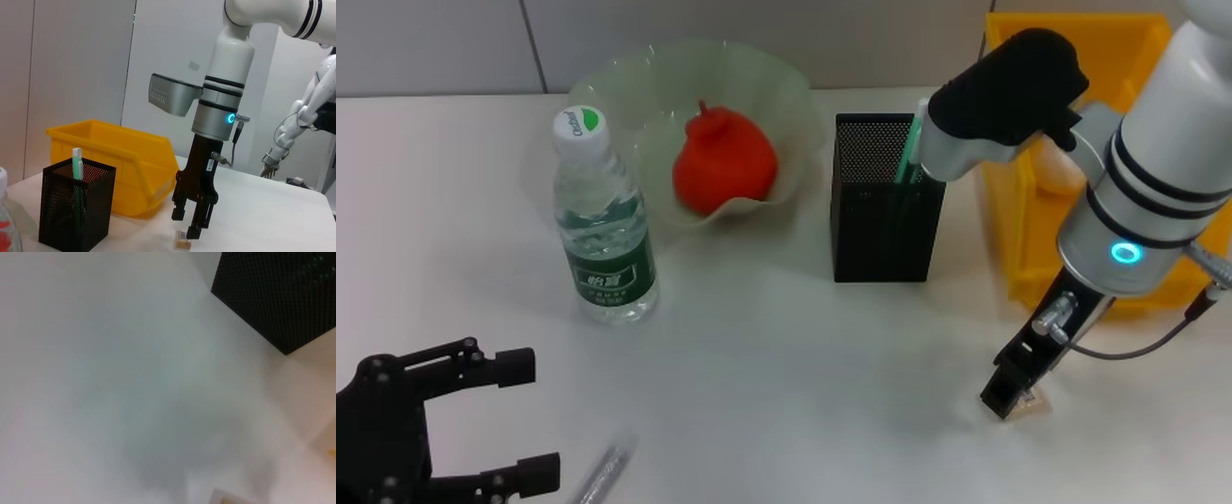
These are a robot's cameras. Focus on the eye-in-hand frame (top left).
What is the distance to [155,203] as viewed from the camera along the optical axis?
540 millimetres

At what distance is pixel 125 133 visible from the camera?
0.651 m

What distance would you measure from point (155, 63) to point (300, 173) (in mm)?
2050

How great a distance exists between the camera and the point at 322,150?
2481 millimetres

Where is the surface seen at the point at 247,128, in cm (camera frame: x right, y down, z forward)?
(23.3, 0.4, 89.3)

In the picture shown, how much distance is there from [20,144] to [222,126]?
38.9 centimetres

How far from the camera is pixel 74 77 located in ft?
2.329

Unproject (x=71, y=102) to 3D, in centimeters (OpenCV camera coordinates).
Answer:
(-20.9, -5.6, 72.0)

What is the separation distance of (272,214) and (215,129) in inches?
12.84

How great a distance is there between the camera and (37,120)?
2.061 ft

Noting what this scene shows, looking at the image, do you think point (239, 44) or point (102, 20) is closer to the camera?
point (239, 44)

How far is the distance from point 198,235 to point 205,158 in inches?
4.58

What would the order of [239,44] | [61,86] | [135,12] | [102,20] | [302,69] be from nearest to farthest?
[239,44] → [61,86] → [102,20] → [135,12] → [302,69]

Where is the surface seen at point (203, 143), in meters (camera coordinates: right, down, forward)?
(0.052, 0.021, 0.430)

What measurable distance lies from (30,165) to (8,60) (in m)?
0.215

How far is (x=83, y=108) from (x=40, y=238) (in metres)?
0.381

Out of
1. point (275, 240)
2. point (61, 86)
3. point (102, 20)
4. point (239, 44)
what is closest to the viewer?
point (239, 44)

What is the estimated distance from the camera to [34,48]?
581 millimetres

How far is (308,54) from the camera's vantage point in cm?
238.4

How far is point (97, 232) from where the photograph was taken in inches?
17.98

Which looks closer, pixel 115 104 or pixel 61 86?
pixel 61 86

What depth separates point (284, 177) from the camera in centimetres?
261.4

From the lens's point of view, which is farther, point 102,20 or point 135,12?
point 135,12
